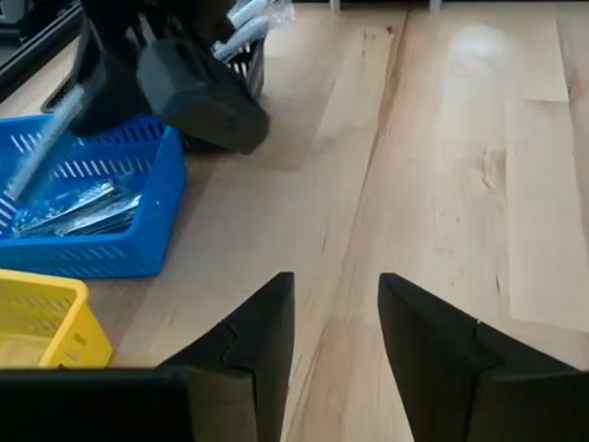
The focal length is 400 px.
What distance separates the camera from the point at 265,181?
0.948 ft

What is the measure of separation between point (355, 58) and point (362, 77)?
3.4 centimetres

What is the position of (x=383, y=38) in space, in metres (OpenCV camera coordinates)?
(0.088, -0.179, 0.390)

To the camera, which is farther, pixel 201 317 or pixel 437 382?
pixel 201 317

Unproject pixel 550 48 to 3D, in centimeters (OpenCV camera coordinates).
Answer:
(22.6, -15.2, 34.4)

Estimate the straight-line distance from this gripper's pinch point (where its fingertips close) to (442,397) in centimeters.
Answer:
4.4

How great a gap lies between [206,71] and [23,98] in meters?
0.361

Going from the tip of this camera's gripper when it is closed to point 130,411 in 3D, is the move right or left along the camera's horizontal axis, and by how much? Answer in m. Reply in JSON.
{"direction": "left", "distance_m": 0.027}

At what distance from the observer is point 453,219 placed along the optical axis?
0.246 metres

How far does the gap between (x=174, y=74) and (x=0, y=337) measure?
0.649 feet

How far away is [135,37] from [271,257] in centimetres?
13.9

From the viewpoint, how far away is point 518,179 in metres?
0.258

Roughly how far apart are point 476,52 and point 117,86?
308 mm

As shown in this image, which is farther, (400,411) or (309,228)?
(309,228)

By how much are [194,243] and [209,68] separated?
0.431ft

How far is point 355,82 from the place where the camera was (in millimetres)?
349

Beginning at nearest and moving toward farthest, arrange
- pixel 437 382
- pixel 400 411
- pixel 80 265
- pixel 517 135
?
pixel 437 382
pixel 400 411
pixel 80 265
pixel 517 135

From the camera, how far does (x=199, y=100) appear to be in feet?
0.487

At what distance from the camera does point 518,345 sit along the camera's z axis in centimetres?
6.4

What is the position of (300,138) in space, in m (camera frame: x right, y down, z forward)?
(0.004, -0.065, 0.313)

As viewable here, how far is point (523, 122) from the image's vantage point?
0.954 feet

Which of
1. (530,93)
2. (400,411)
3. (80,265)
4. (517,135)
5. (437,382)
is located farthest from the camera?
(530,93)

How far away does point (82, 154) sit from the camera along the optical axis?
0.976 feet

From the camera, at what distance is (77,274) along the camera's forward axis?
0.240m

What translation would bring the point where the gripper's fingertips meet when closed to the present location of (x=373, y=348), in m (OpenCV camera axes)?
(0.028, 0.045, 0.094)

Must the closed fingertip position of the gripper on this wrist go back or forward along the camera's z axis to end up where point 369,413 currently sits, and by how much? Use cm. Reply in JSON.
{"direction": "forward", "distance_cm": 7.5}

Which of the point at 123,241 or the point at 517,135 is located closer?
the point at 123,241
